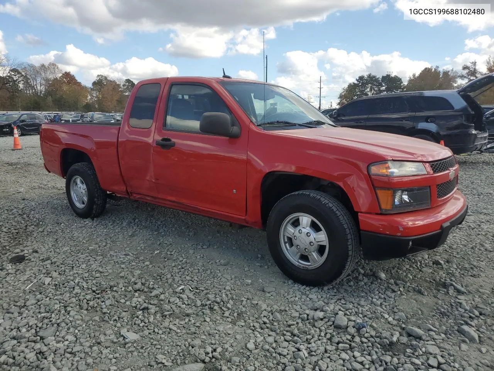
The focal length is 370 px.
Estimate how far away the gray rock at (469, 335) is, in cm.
245.9
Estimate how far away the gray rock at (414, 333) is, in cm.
249.2
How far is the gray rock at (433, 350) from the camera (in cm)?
232.2
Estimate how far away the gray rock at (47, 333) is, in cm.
255.9
